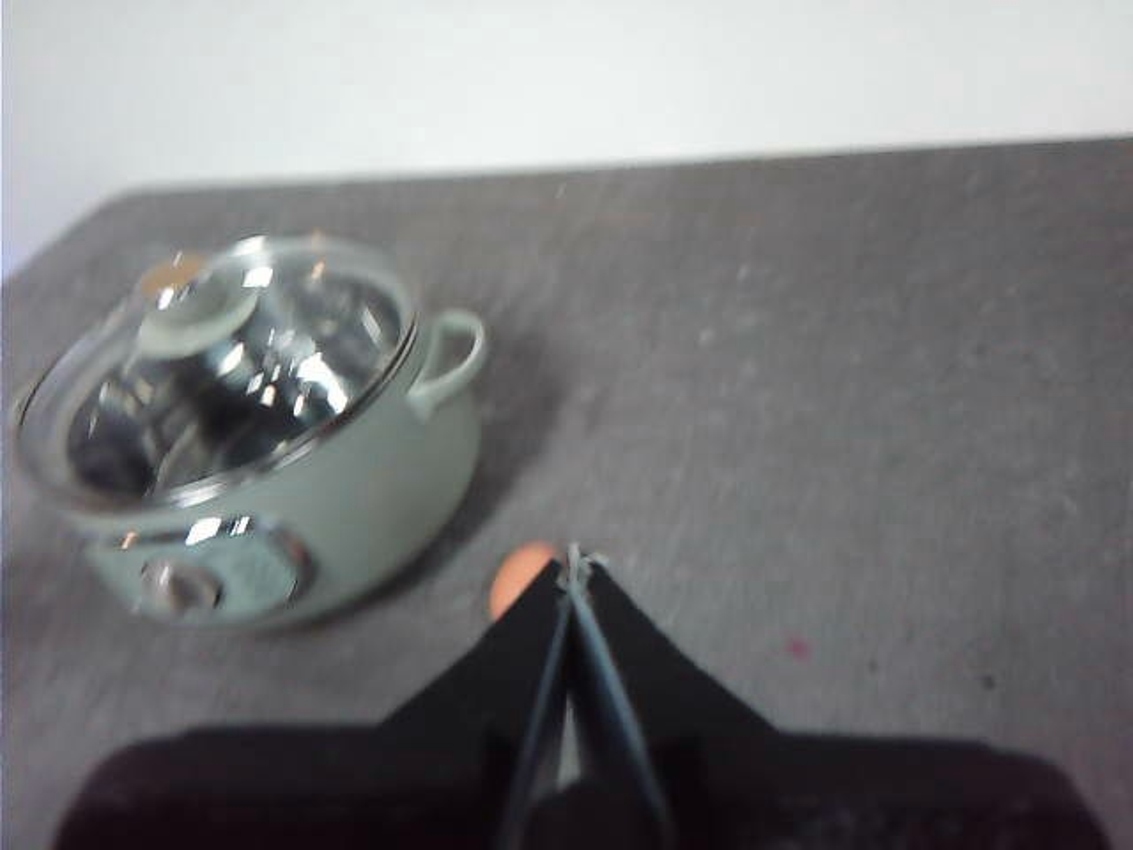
Q1. Which side of the egg at (x=524, y=556) needs a block so the lid at (x=234, y=355) can't slide sideways into it, right or left, from the camera's view?
A1. Left

Q2. To put the pot at (x=254, y=470) at the image centre by turning the camera, should the camera turn right or left?
A2. Left

Q3. To keep a napkin apart from the pot at (x=254, y=470), which side of the photo, right or left, should it be placed on?
A3. Right

Q4. For a person standing opposite the camera and facing it, which side of the egg at (x=524, y=556) is the lid at (x=234, y=355) on from their point of view, right or left?
A4. Right

